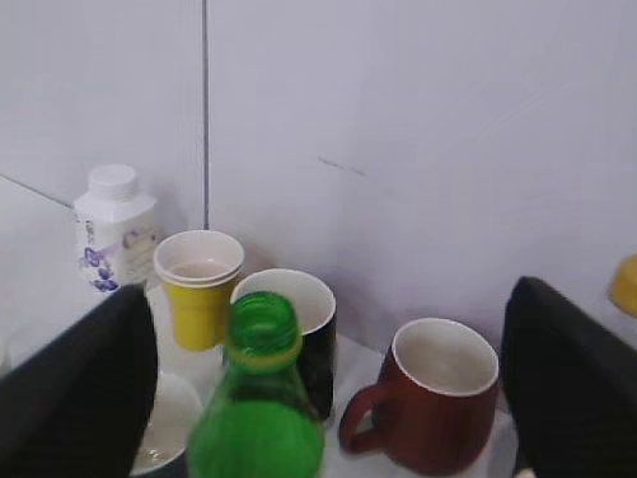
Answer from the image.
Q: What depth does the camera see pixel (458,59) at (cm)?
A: Estimated at 41.3 cm.
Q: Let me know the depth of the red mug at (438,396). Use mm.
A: It's 406 mm away.
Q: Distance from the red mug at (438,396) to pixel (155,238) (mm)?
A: roughly 298 mm
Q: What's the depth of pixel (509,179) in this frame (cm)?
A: It's 42.9 cm away.
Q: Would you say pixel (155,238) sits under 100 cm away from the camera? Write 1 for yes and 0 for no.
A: 1
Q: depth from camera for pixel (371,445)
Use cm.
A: Maybe 44.3 cm.
